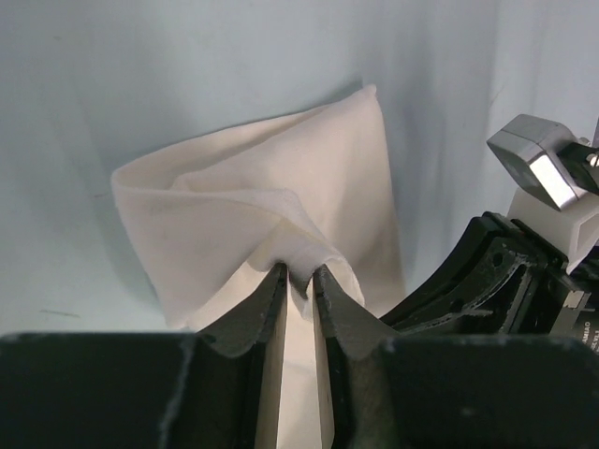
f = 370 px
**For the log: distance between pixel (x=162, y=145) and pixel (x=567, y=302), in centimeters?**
20.8 centimeters

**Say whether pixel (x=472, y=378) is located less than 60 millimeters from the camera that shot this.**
yes

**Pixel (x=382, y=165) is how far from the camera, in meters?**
0.238 meters

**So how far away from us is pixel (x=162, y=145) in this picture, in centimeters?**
16.4 centimeters

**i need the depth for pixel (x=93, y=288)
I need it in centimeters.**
16.3 centimeters

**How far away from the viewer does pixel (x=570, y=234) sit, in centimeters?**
17.8 centimeters

